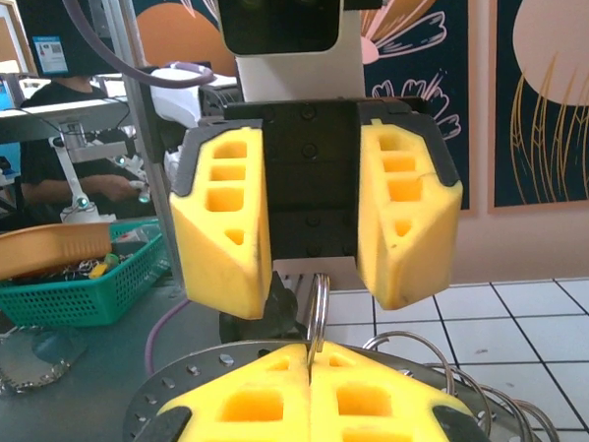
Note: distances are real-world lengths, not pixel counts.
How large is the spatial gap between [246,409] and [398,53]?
2.204 ft

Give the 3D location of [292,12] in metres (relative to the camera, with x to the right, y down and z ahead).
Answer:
(-0.001, -0.072, 0.134)

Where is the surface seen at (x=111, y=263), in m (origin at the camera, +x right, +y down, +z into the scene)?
(-0.332, 0.077, 0.708)

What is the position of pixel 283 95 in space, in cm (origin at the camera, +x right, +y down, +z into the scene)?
(-0.5, -5.4, 16.7)

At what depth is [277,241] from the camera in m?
0.17

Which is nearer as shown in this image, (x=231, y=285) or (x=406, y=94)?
(x=231, y=285)

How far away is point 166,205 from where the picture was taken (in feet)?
2.52

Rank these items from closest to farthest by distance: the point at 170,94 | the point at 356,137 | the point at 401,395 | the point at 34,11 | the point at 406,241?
the point at 401,395
the point at 406,241
the point at 356,137
the point at 170,94
the point at 34,11

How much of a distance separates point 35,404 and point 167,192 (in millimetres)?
400

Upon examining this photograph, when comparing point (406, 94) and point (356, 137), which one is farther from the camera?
point (406, 94)

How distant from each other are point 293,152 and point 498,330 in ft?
1.67

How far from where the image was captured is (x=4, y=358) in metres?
0.64

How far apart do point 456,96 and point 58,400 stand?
29.85 inches

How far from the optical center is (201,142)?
0.13 metres

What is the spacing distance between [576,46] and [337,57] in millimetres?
648

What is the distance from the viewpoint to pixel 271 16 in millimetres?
135

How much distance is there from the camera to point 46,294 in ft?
2.17

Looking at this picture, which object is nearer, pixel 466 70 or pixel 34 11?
pixel 466 70

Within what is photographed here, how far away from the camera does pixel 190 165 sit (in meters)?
0.12

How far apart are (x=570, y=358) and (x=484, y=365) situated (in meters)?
0.10

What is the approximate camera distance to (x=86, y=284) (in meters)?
0.65

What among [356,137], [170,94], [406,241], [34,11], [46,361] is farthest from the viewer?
[34,11]

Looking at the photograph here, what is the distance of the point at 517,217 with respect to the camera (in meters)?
0.69
